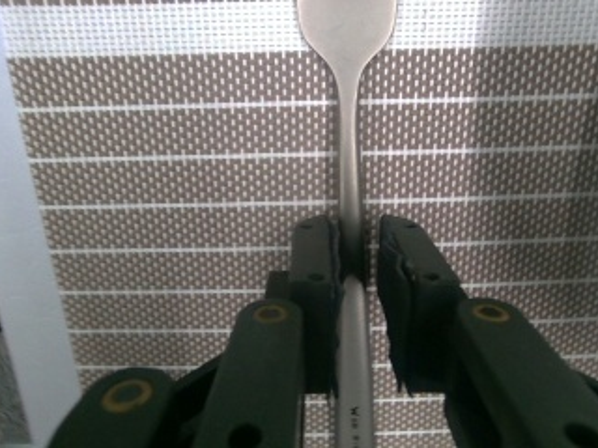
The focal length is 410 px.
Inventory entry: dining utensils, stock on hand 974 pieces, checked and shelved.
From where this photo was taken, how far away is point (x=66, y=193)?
11.3 centimeters or so.

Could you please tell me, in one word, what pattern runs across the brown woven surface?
Stripes

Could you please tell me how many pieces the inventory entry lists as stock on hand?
974 pieces

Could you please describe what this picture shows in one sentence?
Two dark gripper fingers are positioned on either side of the handle of a silver-coloured utensil, over a brown and white woven mat.

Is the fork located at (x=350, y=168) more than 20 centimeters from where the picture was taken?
No

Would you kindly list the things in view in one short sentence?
A metal utensil, a woven mat and two dark gripper fingers are in view.

